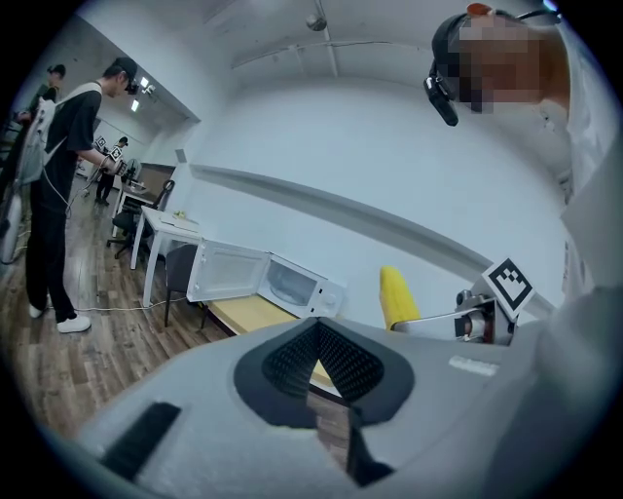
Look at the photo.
How far does point <372, 286> lie from the point of view of this shot? (in inches)

around 37.8 inches

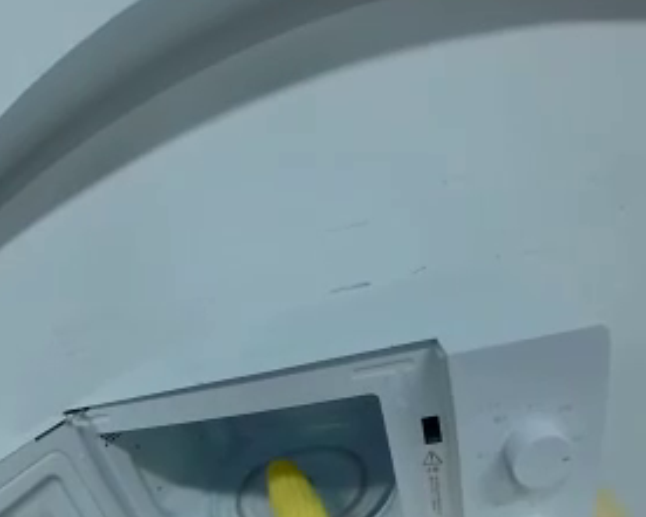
How far does point <258, 443> lie from the point of view of this shot? (in inches)

around 19.8 inches

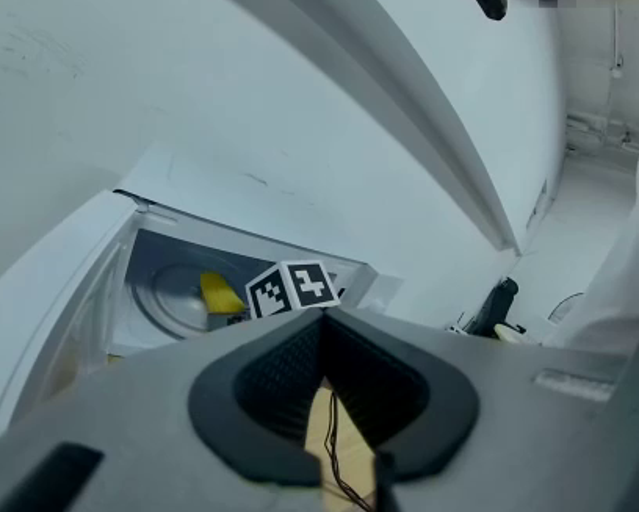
How far does point <121, 273> lie from the point of view of this shot? (in inches)

around 7.8 inches

